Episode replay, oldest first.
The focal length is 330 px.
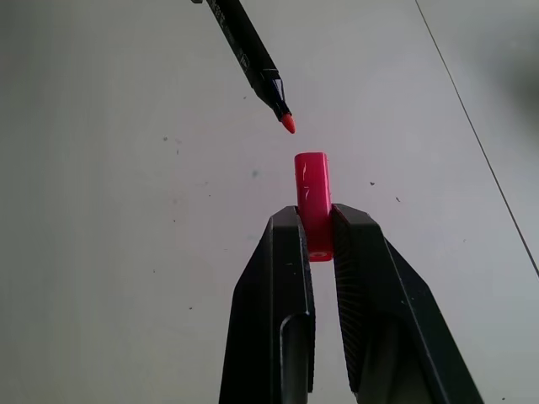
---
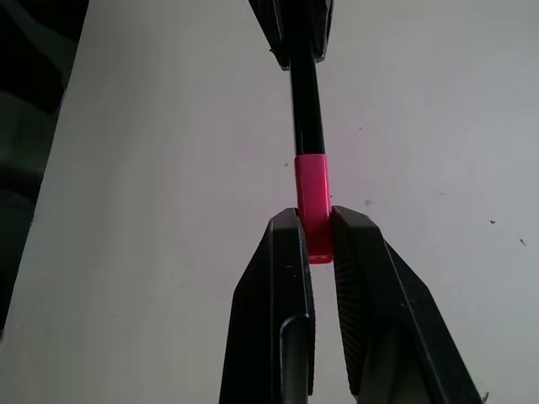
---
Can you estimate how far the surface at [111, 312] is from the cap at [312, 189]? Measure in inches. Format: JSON {"value_in": 4.7}
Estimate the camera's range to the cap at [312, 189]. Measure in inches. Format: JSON {"value_in": 4.0}
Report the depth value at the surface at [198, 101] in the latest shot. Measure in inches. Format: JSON {"value_in": 8.4}
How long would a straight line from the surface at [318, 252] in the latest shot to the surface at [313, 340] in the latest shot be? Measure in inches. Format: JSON {"value_in": 1.4}
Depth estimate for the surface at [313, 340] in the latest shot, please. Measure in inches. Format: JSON {"value_in": 2.5}
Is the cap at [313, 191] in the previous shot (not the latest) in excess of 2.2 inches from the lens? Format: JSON {"value": true}
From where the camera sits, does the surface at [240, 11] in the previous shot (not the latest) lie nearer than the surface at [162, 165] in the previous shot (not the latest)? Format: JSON {"value": true}
